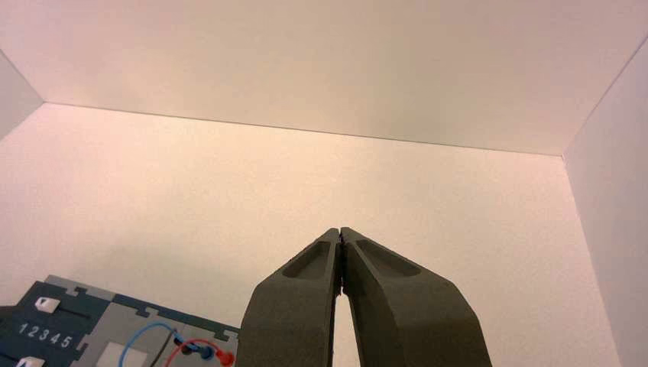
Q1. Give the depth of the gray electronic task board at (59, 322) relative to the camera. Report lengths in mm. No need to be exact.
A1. 363 mm.

